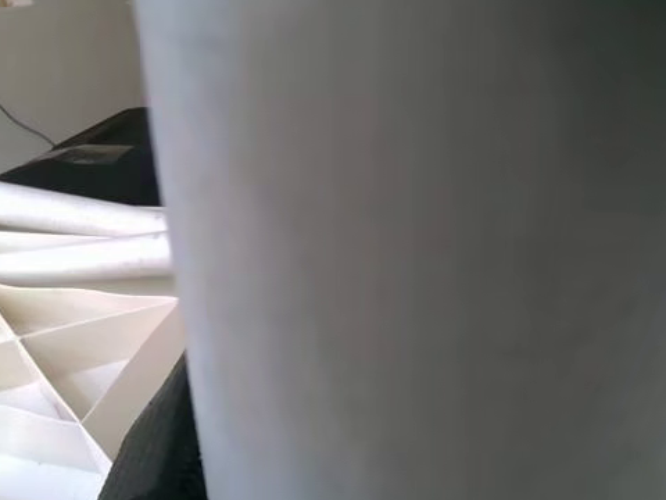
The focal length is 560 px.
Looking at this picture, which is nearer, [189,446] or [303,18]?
[303,18]

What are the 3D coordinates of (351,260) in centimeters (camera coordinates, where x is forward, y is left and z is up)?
(4.9, -0.2, -0.1)

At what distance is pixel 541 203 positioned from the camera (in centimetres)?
4.5

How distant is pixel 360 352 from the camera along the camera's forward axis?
0.052 metres

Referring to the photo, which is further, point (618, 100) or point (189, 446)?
point (189, 446)

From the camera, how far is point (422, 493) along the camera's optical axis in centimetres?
5.7

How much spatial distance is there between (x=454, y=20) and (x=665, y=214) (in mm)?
24

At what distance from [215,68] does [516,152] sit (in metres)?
0.026

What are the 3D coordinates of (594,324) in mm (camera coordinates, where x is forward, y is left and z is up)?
(50, -23, -7)

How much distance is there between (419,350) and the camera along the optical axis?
2.00 inches

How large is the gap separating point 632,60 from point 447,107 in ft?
0.045

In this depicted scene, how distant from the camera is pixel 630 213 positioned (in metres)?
0.046

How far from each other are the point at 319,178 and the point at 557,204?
0.019 metres

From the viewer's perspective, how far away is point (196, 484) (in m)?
0.064

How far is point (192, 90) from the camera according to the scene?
50mm

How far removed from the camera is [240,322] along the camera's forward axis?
0.055m

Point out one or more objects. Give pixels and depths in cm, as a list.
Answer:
- smooth white cylindrical leg (430, 253): 4.8 cm
